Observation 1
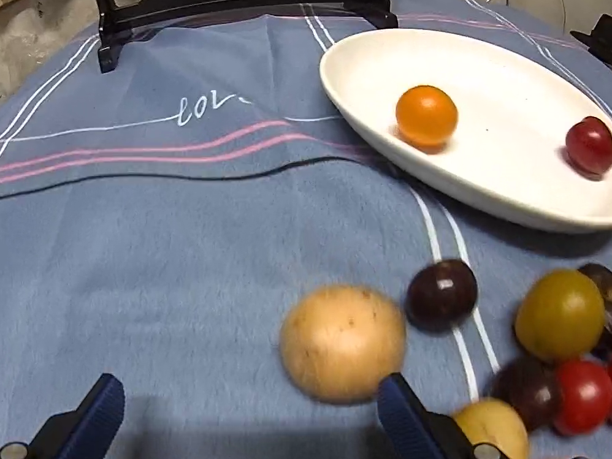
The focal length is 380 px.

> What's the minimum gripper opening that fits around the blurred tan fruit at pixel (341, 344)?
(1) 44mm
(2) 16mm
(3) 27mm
(1)
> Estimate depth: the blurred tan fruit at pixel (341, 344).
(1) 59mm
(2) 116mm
(2)
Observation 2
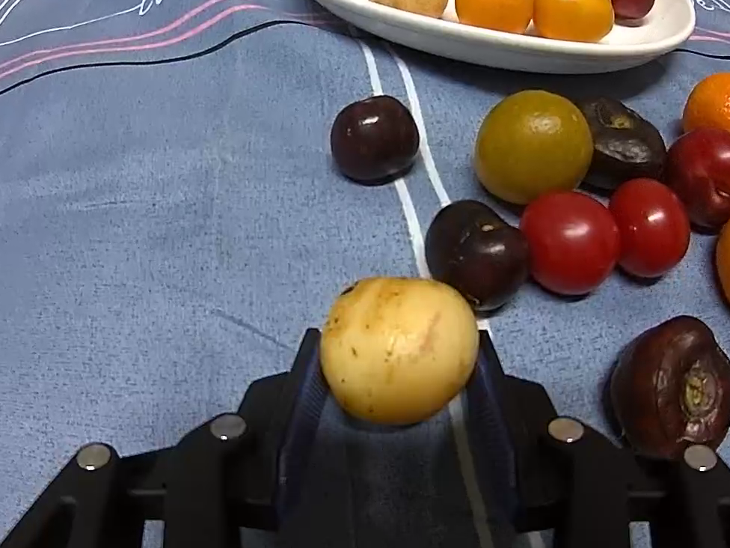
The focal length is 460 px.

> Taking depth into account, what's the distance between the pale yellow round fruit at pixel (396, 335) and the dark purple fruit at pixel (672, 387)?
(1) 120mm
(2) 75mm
(2)
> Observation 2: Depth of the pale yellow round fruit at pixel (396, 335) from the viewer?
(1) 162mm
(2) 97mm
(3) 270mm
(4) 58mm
(2)
